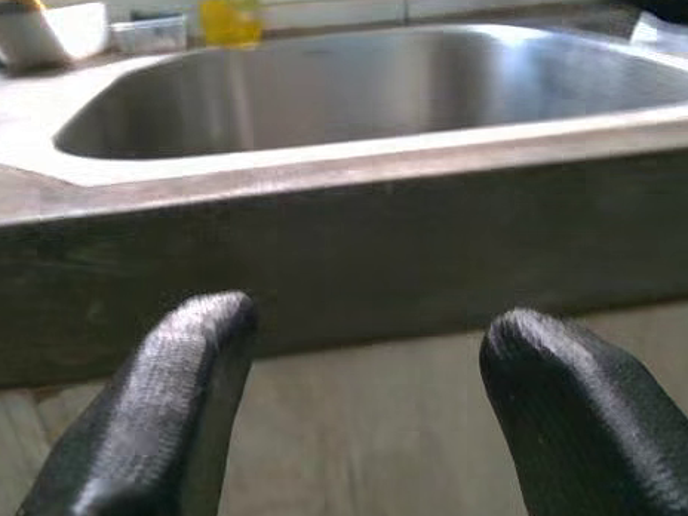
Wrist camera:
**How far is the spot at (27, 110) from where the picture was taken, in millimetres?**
Looks like 454 mm.

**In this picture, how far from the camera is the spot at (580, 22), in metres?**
Estimated at 0.680 m.

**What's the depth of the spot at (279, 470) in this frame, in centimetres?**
Approximately 35.1 cm.

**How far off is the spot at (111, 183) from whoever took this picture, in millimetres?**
I'd say 276 mm.

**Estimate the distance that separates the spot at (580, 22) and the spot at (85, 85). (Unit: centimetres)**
Around 52.6 cm.

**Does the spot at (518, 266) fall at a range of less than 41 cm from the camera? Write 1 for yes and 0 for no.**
1

